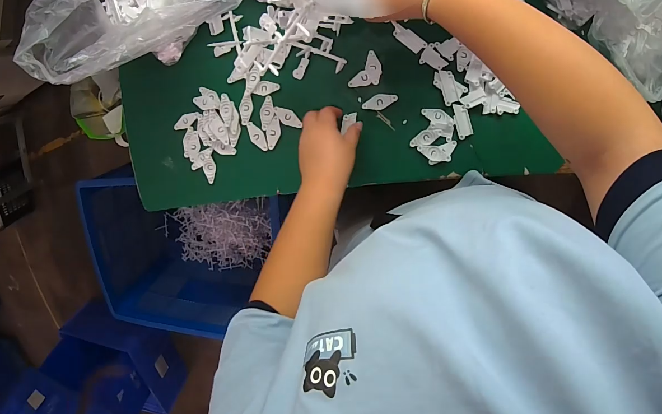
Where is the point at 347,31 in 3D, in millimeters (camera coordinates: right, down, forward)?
(17, -265, 475)

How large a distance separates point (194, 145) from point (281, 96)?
0.590ft

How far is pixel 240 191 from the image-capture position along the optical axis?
1.940 feet

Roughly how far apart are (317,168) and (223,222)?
757 mm

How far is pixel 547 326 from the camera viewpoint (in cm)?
15.5

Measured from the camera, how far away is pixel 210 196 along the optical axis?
60.1cm

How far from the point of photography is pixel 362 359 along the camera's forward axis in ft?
0.687

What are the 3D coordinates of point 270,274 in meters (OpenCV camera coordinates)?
(-0.076, 0.083, 0.418)

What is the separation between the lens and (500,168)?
20.54 inches

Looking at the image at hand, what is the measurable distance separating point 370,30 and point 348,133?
16.8cm

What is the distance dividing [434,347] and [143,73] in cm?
64.3

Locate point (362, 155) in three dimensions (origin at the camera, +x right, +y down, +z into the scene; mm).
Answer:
(50, -84, 555)

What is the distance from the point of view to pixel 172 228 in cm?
152.3

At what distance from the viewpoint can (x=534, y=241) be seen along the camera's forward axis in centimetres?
19.1

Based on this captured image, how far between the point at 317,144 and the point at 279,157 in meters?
0.132

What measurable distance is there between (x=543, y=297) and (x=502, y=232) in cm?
5.7

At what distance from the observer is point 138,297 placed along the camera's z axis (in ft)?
4.000

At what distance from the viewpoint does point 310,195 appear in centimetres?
43.4
